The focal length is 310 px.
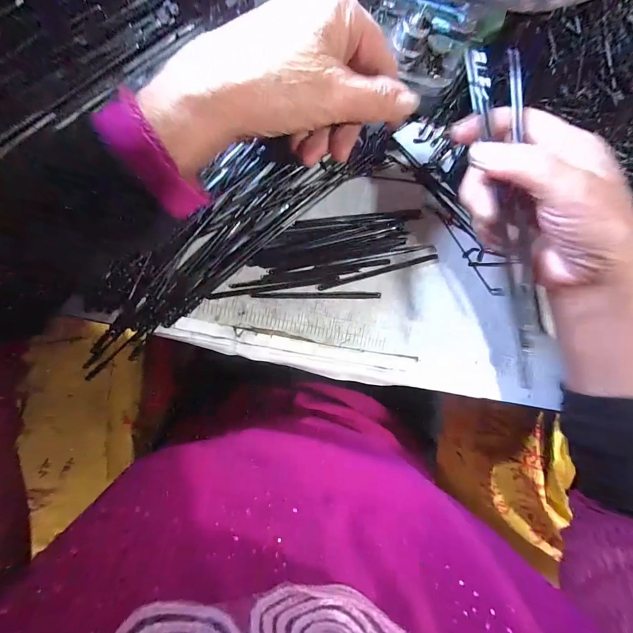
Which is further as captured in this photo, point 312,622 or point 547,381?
point 547,381

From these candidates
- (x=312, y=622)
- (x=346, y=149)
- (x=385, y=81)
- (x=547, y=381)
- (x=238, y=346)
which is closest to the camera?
(x=312, y=622)

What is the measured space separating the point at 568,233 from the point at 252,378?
0.259m

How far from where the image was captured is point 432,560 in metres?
0.186

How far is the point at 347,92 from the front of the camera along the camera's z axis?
15.5 cm

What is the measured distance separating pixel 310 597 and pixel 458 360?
0.191 m

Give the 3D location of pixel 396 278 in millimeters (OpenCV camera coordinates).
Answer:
(64, -31, 247)

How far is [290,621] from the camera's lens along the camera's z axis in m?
0.144

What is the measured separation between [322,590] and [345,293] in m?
0.180

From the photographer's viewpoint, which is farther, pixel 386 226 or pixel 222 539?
pixel 386 226

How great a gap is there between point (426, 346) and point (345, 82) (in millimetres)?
189

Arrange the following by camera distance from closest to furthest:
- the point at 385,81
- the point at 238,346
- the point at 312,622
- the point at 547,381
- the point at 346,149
1. the point at 312,622
2. the point at 385,81
3. the point at 346,149
4. the point at 238,346
5. the point at 547,381

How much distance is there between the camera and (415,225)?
246 millimetres

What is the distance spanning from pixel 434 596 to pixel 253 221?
10.18 inches

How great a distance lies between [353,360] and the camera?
0.245m

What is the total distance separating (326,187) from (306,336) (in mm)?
117

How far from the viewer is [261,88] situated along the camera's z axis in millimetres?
136

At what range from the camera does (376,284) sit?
24.6cm

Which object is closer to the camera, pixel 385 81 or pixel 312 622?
pixel 312 622

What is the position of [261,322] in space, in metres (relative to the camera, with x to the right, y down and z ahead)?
(-0.042, 0.004, 0.236)

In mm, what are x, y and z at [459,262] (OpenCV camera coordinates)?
(118, -45, 256)

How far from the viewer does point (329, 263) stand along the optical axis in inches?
9.52

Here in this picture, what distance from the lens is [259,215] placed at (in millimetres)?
232
